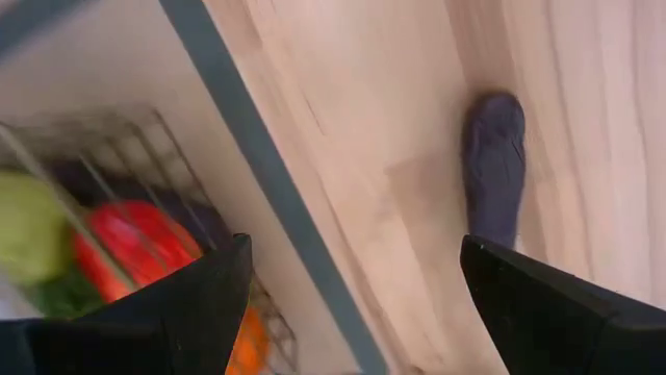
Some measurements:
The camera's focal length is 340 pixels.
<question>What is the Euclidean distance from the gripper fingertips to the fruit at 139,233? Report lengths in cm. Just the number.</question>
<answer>14.8</answer>
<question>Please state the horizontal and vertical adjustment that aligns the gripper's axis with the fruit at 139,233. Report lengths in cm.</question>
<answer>12.1 to the left; 3.5 down</answer>
